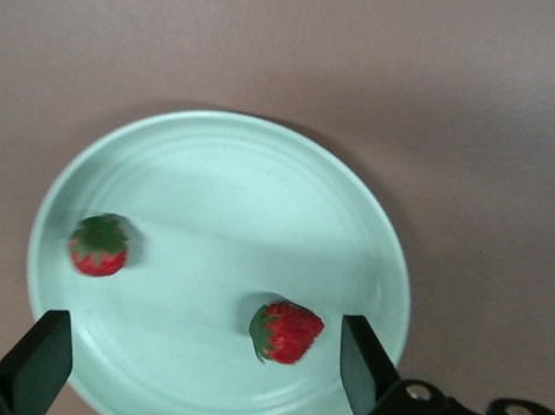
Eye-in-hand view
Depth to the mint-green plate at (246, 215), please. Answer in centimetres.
About 25.6 cm
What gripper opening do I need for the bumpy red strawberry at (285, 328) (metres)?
About 0.033 m
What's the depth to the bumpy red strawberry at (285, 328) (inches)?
About 9.8 in
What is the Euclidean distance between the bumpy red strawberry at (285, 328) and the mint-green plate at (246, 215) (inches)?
About 2.5 in
